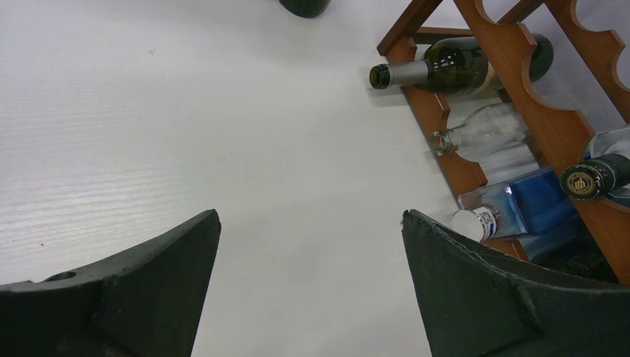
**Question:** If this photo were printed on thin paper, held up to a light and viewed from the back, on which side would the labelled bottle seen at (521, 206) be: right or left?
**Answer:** Left

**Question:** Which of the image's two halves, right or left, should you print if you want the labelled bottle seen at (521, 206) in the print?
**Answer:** Right

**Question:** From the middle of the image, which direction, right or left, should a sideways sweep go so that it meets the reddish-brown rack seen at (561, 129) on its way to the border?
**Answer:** Right

